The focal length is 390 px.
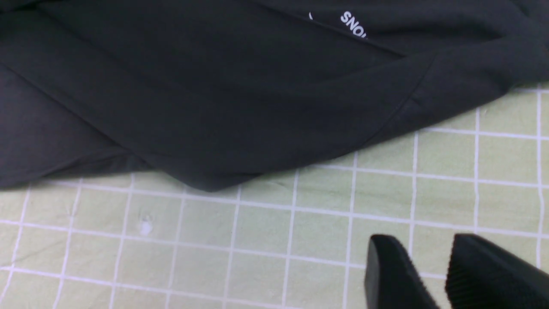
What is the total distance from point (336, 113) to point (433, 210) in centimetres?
11.3

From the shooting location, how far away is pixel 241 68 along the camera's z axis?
35.3cm

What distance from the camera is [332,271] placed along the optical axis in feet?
1.044

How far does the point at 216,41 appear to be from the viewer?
359 millimetres

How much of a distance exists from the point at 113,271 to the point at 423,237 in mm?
263

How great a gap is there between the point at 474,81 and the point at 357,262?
180mm

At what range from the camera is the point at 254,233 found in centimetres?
32.9

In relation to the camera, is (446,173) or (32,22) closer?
(446,173)

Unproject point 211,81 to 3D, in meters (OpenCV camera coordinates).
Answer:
(-0.065, -0.073, 0.354)

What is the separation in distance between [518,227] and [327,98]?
0.186 meters

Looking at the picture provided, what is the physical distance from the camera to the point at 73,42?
0.375 metres

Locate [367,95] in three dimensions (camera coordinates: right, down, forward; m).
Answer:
(0.073, -0.057, 0.336)

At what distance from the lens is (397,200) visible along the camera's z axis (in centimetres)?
32.3

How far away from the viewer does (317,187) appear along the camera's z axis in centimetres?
33.1

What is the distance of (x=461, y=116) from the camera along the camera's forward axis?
0.330 meters

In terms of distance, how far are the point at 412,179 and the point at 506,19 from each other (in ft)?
0.516

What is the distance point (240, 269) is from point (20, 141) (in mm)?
240

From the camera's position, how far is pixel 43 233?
1.151 ft

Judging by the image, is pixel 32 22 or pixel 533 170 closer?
pixel 533 170

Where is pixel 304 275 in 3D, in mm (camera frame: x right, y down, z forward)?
(18, 93, 320)
